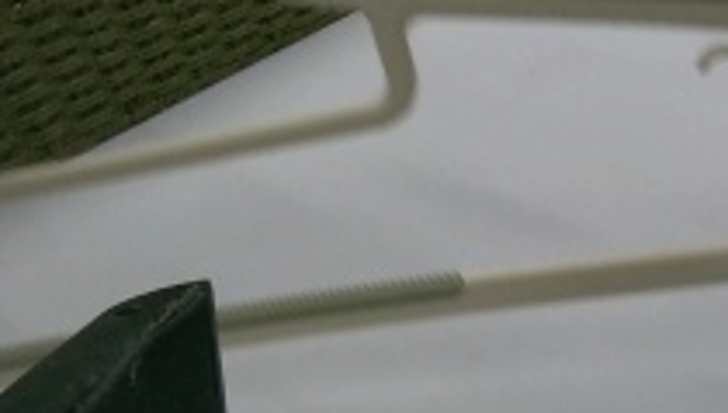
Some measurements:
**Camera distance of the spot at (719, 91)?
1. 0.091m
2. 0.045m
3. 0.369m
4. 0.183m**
3

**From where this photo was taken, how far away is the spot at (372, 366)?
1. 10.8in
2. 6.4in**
1

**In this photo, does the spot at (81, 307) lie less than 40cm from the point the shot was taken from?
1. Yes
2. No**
1

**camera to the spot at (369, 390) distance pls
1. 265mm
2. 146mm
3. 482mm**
1

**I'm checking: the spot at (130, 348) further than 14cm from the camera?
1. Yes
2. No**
2

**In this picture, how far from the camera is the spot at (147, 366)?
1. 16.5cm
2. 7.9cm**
2

